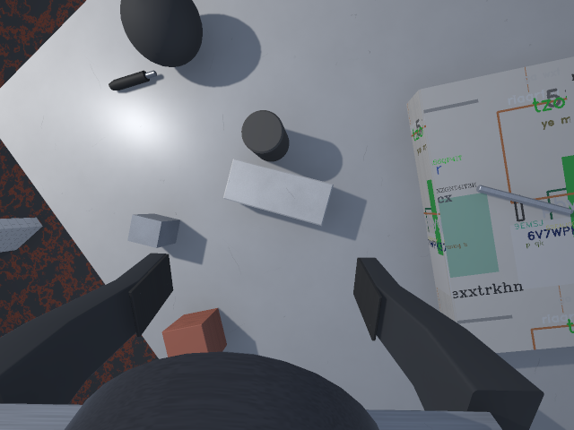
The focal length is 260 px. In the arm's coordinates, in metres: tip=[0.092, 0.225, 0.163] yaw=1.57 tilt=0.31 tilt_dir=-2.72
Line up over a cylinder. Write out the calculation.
Cylinder: pixel (265, 135)
Where the gripper would land: (292, 239)
Gap right in the picture ≈ -0.020 m
Gap up in the picture ≈ 0.091 m
Picture right, in the arm's axes = (cos(yaw), sin(yaw)) = (cos(1.57), sin(1.57)) = (0.001, 1.000)
Picture up, in the arm's axes = (-sin(yaw), cos(yaw)) = (-1.000, 0.001)
Move = gap right × picture right + gap up × picture up = -0.020 × (0.001, 1.000) + 0.091 × (-1.000, 0.001) = (-0.091, -0.020) m
New position = tip + move = (0.092, 0.225) + (-0.091, -0.020) = (0.001, 0.205) m
Length of the move = √((-0.091)² + (-0.020)²) = 0.093 m
Lined up before moving (within 0.02 m)? 0.093 ≥ 0.02, so no
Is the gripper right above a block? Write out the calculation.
Block: pixel (278, 192)
Where the gripper would land: (292, 239)
Gap right in the picture ≈ -0.011 m
Gap up in the picture ≈ 0.046 m
Picture right, in the arm's axes = (cos(yaw), sin(yaw)) = (cos(1.57), sin(1.57)) = (0.001, 1.000)
Picture up, in the arm's axes = (-sin(yaw), cos(yaw)) = (-1.000, 0.001)
Move = gap right × picture right + gap up × picture up = -0.011 × (0.001, 1.000) + 0.046 × (-1.000, 0.001) = (-0.046, -0.011) m
New position = tip + move = (0.092, 0.225) + (-0.046, -0.011) = (0.046, 0.214) m
Length of the move = √((-0.046)² + (-0.011)²) = 0.047 m
Lined up (within 0.02 m)? 0.047 ≥ 0.02, so no
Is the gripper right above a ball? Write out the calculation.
Ball: pixel (163, 30)
Where the gripper would land: (292, 239)
Gap right in the picture ≈ -0.104 m
Gap up in the picture ≈ 0.174 m
Picture right, in the arm's axes = (cos(yaw), sin(yaw)) = (cos(1.57), sin(1.57)) = (0.001, 1.000)
Picture up, in the arm's axes = (-sin(yaw), cos(yaw)) = (-1.000, 0.001)
Move = gap right × picture right + gap up × picture up = -0.104 × (0.001, 1.000) + 0.174 × (-1.000, 0.001) = (-0.174, -0.104) m
New position = tip + move = (0.092, 0.225) + (-0.174, -0.104) = (-0.082, 0.121) m
Length of the move = √((-0.174)² + (-0.104)²) = 0.203 m
Lined up (within 0.02 m)? 0.203 ≥ 0.02, so no
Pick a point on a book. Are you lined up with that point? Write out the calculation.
Book: pixel (491, 237)
Where the gripper would land: (292, 239)
Gap right in the picture ≈ 0.164 m
Gap up in the picture ≈ 0.011 m
Picture right, in the arm's axes = (cos(yaw), sin(yaw)) = (cos(1.57), sin(1.57)) = (0.001, 1.000)
Picture up, in the arm's axes = (-sin(yaw), cos(yaw)) = (-1.000, 0.001)
Move = gap right × picture right + gap up × picture up = 0.164 × (0.001, 1.000) + 0.011 × (-1.000, 0.001) = (-0.011, 0.164) m
New position = tip + move = (0.092, 0.225) + (-0.011, 0.164) = (0.081, 0.389) m
Length of the move = √((-0.011)² + 0.164²) = 0.164 m
Lined up (within 0.02 m)? 0.164 ≥ 0.02, so no
